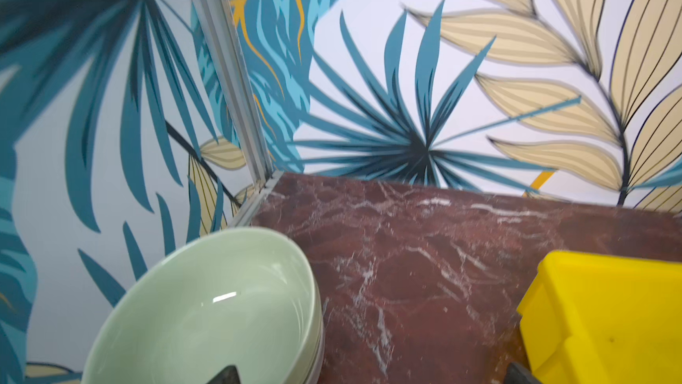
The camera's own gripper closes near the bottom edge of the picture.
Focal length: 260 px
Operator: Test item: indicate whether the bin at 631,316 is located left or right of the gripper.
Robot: Right.
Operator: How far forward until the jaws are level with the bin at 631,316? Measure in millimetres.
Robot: Around 136 millimeters.
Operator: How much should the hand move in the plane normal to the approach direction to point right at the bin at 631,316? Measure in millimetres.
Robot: 267 millimeters to the right and 111 millimeters down.
